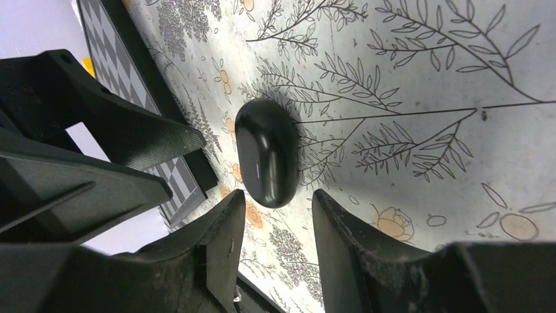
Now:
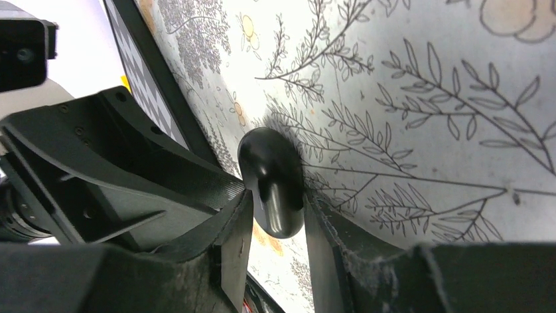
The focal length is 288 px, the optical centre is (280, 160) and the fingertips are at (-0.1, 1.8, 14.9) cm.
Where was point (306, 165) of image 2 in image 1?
[295, 123]
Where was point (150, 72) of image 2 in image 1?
[125, 46]
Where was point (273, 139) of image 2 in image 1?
[270, 106]
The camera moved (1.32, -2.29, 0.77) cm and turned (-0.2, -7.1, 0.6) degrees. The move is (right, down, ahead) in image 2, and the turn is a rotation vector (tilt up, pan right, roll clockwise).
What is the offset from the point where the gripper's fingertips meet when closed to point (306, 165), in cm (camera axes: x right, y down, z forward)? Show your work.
In image 1: (295, 123)
Lens distortion: small
Without the rotation = (295, 123) rotated by (0.2, 7.1, -0.6) degrees = (331, 121)
Disparity in y = 121 - 165 = -44 px
Pixels from centre = 121 - 160 = -39 px
Depth = (focal length × move down - pixels from centre × move ahead) / disparity = (288 × (-2.29) - (-39) × 0.77) / (-44) = (-659.52 - (-30.03)) / (-44) = -629.49 / (-44) = 14.3 cm
Right of the camera = (x - centre x) × depth / focal length = (306 - 280) × 14.3 / 288 = 1.3 cm
Down from the camera = (y - centre y) × depth / focal length = (165 - 160) × 14.3 / 288 = 0.2 cm
Offset = (right, down, depth) - fingertips = (1.3, 0.2, 14.3) - (-0.1, 1.8, 14.9) = (1.4, -1.6, -0.6) cm
Between the fingers? maybe
